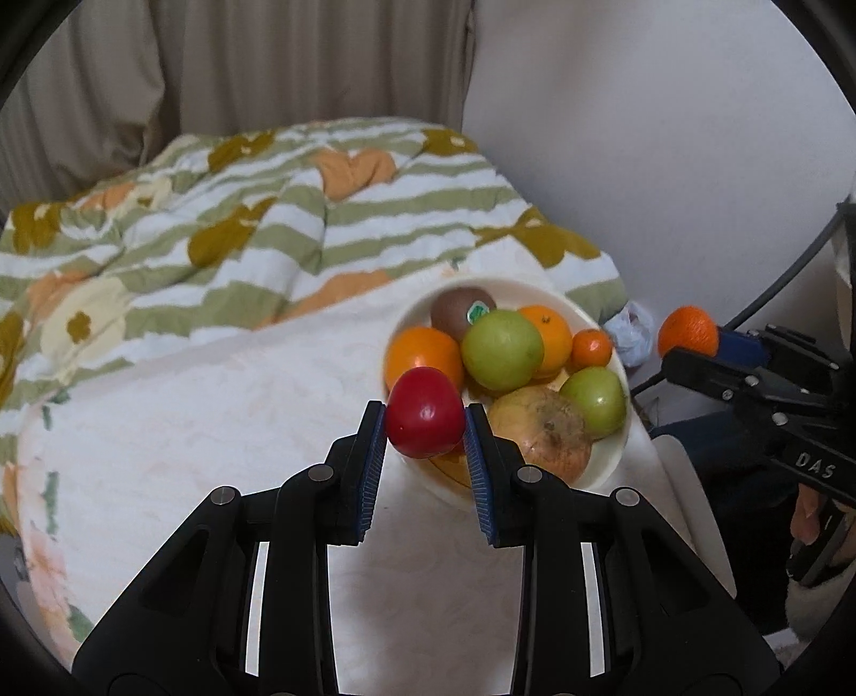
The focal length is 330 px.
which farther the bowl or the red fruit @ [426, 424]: bowl
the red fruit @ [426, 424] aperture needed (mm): 27
